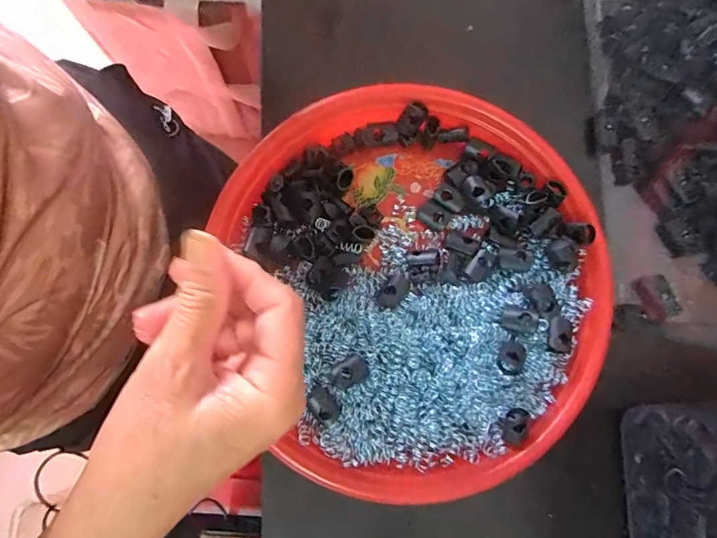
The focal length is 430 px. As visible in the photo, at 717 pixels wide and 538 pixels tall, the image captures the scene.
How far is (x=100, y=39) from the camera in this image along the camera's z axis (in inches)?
26.63

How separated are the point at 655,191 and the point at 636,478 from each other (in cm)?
18.5

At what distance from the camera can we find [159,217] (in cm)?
34.0

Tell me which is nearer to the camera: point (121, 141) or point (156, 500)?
point (156, 500)

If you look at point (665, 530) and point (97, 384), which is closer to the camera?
point (665, 530)

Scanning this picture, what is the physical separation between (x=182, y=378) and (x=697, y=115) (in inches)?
13.60

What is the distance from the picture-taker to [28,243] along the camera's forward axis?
257mm

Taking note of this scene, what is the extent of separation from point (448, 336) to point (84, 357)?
0.26 meters

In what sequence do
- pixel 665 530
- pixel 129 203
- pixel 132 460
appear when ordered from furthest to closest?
pixel 129 203 → pixel 665 530 → pixel 132 460

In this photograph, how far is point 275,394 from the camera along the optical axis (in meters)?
0.18

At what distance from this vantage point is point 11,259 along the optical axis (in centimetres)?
24.9

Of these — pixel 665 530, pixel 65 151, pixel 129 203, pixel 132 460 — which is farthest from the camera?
pixel 129 203

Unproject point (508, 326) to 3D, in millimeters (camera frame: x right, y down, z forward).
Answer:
(89, 34, 258)

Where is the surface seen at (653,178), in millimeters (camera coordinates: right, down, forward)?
(199, -61, 293)

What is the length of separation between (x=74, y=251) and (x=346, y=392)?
0.20 metres

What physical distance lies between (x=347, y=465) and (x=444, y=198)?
0.17 m

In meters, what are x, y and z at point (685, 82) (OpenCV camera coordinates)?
(0.219, -0.125, 0.291)

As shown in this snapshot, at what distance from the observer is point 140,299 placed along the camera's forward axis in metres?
0.33

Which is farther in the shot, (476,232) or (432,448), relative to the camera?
(476,232)

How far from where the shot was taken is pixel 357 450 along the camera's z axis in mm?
247

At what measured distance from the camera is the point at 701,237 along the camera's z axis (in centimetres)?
29.1

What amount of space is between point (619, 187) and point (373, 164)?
173 millimetres

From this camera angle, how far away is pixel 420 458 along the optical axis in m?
0.25
